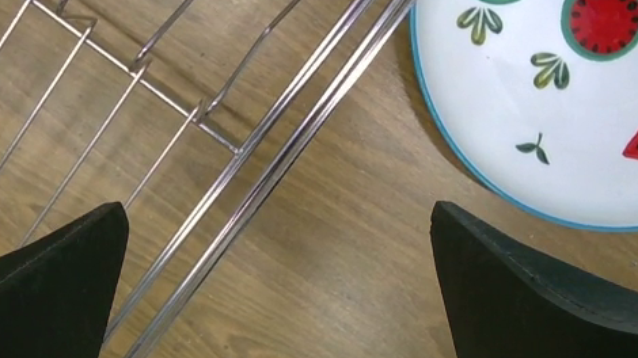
State the distance between the gripper fingertips and the plate near (570, 30). Use cm.
Answer: 19.1 cm.
